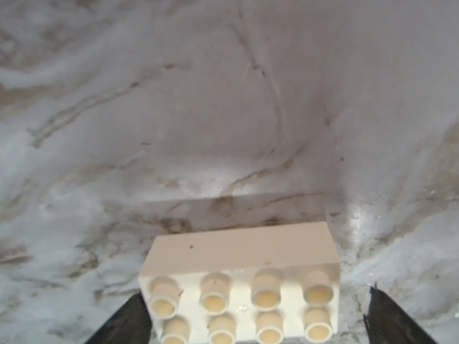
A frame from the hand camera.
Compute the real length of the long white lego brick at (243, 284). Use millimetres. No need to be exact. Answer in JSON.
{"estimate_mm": 61}

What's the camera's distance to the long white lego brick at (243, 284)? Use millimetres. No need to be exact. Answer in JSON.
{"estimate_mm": 85}

